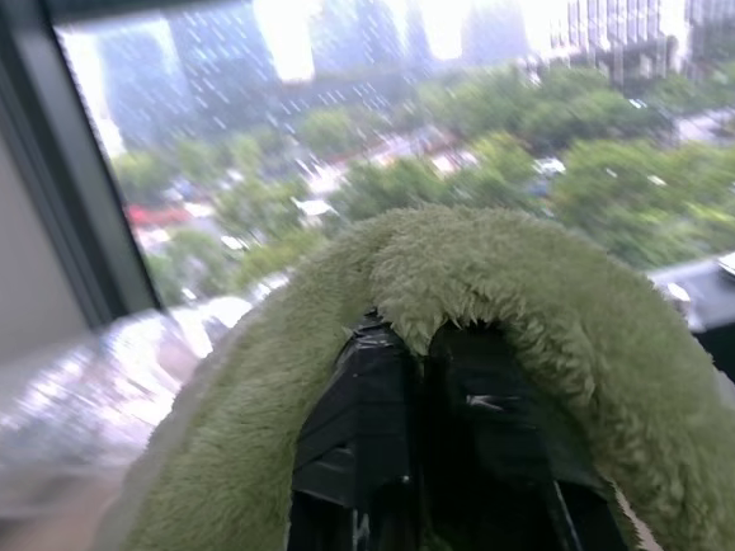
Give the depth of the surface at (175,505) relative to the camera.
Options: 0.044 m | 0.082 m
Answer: 0.082 m
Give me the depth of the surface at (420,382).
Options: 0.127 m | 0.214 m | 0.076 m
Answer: 0.076 m
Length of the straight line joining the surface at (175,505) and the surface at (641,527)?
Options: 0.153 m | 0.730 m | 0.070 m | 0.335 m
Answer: 0.070 m
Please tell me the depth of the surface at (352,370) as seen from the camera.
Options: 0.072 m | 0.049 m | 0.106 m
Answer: 0.072 m
